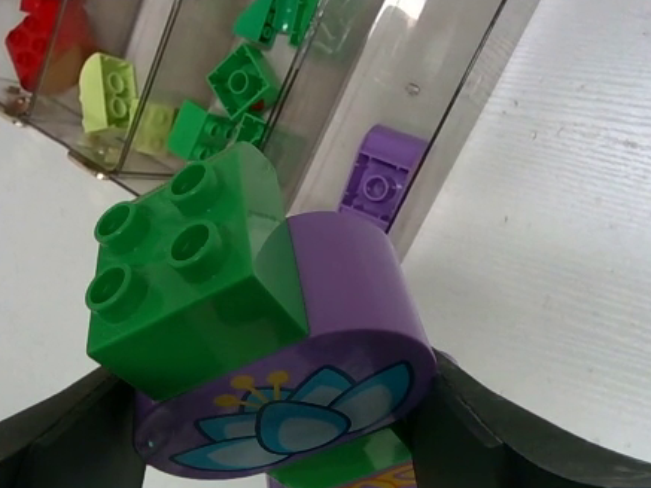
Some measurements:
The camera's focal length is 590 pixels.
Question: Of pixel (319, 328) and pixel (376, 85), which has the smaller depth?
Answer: pixel (319, 328)

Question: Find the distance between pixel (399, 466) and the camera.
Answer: approx. 14 cm

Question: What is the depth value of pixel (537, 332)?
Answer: approx. 31 cm

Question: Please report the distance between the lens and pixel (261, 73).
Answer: approx. 33 cm

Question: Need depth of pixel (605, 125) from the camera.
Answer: approx. 29 cm

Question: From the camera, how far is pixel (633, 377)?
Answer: approx. 29 cm

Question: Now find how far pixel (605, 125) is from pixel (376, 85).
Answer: approx. 12 cm

